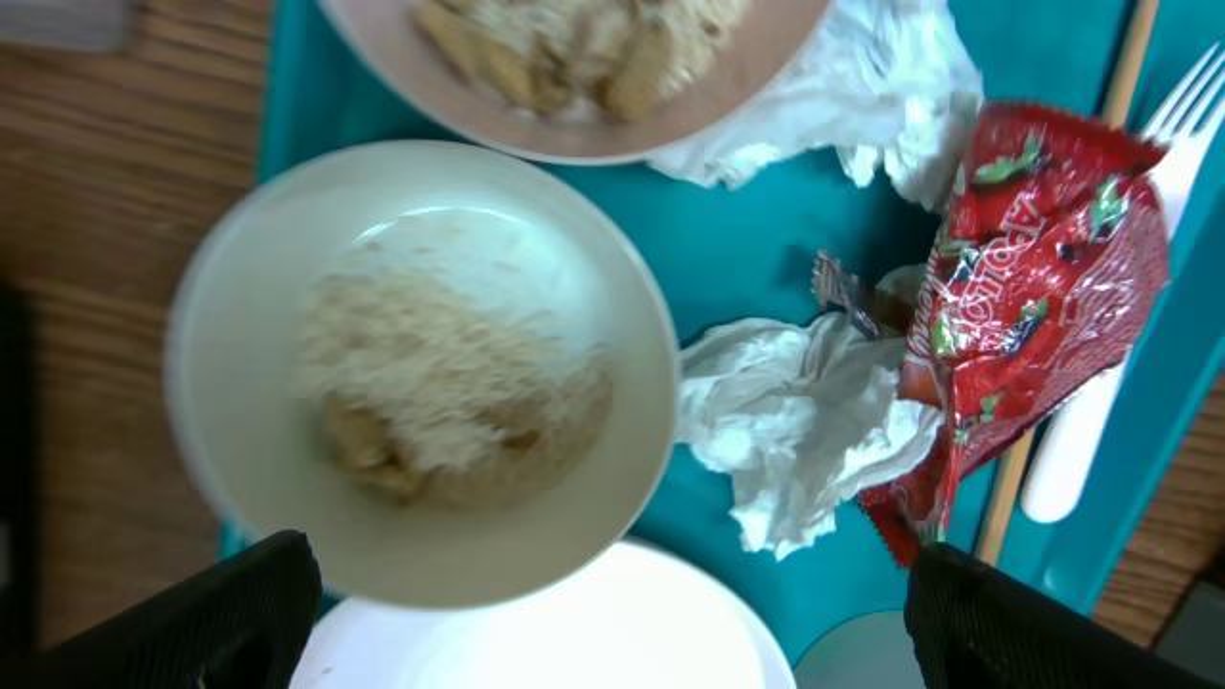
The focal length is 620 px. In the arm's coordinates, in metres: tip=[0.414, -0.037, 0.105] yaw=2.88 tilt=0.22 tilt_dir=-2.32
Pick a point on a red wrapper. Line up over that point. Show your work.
Red wrapper: at (1024, 288)
Going straight down, the gripper lands at: (577, 373)
Offset right in the picture ≈ 0.108 m
Offset up in the picture ≈ 0.033 m
Picture right, in the arm's axes = (cos(yaw), sin(yaw)) = (cos(2.88), sin(2.88)) = (-0.966, 0.259)
Picture up, in the arm's axes = (-sin(yaw), cos(yaw)) = (-0.259, -0.966)
Move = offset right × picture right + offset up × picture up = 0.108 × (-0.966, 0.259) + 0.033 × (-0.259, -0.966) = (-0.113, -0.004) m
Goal = tip + move = (0.414, -0.037) + (-0.113, -0.004) = (0.301, -0.041) m
Distance to move = √((-0.113)² + (-0.004)²) = 0.113 m
Lined up before the move (within 0.02 m)? 0.113 ≥ 0.02, so no
